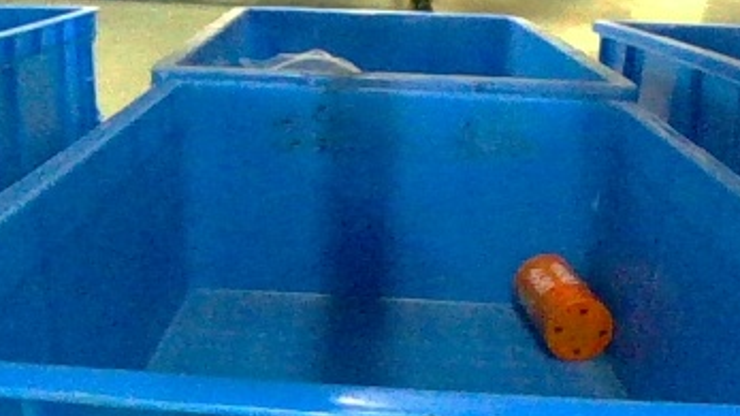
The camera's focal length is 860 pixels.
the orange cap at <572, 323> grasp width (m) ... 0.042
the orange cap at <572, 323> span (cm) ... 8.4
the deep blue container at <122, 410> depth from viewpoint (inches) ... 8.0
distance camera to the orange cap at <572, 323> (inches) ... 21.8
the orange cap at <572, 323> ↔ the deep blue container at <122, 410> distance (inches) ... 15.9
